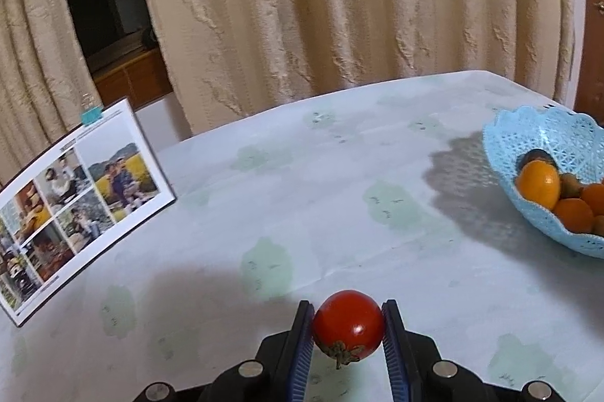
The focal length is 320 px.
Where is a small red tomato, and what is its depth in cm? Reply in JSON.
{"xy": [349, 324], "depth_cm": 10.9}
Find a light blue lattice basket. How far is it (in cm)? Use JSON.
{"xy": [590, 151], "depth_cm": 27.1}
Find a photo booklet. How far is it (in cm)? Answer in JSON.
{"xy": [88, 190], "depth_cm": 26.7}
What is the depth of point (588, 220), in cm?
19.6
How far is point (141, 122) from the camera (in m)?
0.588
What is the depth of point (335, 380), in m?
0.176
